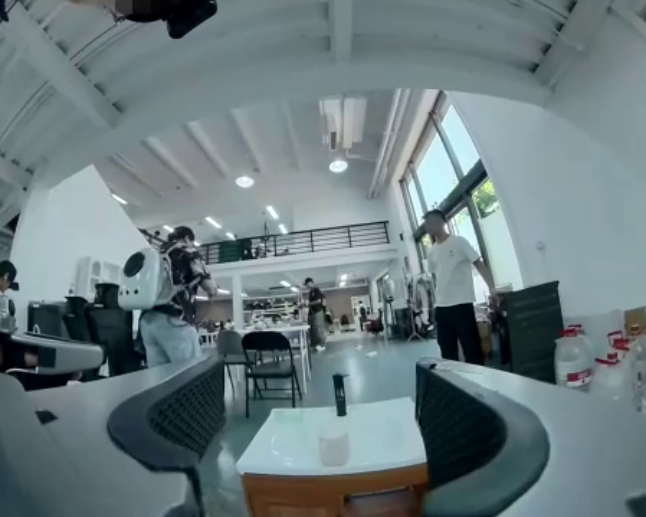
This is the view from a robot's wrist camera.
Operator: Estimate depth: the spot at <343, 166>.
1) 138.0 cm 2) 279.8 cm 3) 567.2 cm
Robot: 3)
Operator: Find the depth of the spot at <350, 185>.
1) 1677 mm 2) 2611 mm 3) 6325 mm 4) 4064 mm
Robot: 3)
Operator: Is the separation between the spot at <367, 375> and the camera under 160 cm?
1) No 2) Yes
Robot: 1)
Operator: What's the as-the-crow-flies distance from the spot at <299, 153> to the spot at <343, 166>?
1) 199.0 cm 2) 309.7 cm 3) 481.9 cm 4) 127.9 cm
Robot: 4)
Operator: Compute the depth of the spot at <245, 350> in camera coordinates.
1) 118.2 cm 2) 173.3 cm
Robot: 2)
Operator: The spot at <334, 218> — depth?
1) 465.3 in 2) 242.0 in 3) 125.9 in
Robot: 2)
